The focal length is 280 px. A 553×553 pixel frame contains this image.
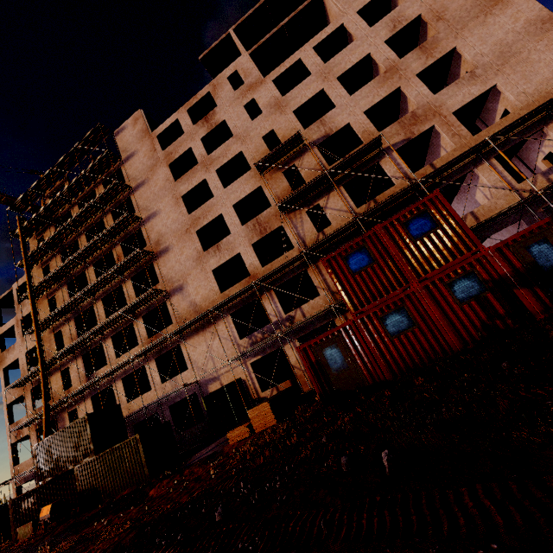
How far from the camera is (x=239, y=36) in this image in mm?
27359

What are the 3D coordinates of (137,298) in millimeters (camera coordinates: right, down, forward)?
(-11411, 1813, 22750)

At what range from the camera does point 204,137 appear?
84.1 ft

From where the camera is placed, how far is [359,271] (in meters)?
10.5

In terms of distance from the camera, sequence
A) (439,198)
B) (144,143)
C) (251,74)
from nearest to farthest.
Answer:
(439,198) → (251,74) → (144,143)

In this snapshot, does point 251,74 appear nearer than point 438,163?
No

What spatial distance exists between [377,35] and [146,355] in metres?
31.0

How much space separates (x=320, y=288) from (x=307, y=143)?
10198mm

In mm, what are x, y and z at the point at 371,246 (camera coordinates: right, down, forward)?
(3634, -1135, 10523)

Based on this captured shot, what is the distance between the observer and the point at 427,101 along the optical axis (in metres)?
18.6

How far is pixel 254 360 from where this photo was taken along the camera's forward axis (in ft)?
65.6

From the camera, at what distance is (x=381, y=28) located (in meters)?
20.7

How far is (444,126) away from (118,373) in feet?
103

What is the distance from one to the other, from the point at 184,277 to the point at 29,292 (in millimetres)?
16839

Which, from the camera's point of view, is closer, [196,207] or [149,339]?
[149,339]

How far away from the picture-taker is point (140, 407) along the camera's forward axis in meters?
20.8

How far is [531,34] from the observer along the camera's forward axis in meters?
16.9

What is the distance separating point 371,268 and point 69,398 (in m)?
29.0

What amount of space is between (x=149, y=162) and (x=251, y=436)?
86.7 ft

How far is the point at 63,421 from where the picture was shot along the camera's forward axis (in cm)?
2591

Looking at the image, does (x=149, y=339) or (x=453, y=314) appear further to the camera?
(x=149, y=339)

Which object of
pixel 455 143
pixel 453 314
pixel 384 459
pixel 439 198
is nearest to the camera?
pixel 384 459

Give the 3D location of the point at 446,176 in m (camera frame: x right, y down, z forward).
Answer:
(10.66, -6.27, 17.36)
